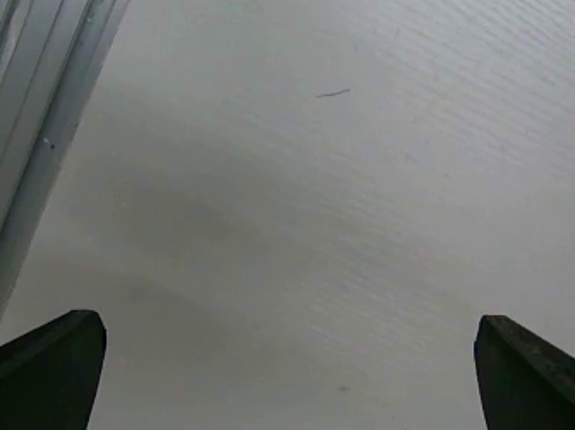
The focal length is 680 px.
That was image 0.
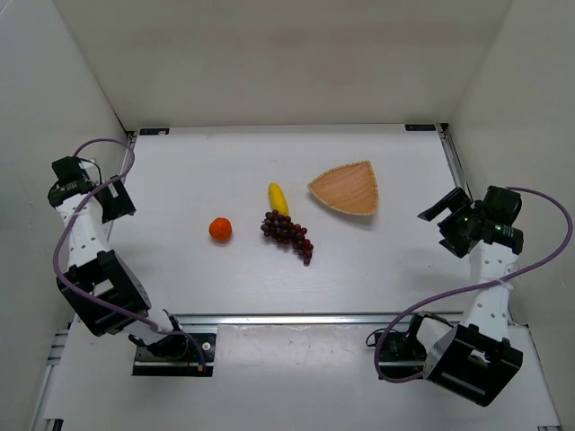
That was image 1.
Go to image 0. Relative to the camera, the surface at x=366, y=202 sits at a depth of 11.3 in.
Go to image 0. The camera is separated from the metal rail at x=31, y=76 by 11.2 in.
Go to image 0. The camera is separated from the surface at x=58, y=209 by 11.4 in.
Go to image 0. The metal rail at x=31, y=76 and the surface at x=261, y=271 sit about 5.0 in from each other.
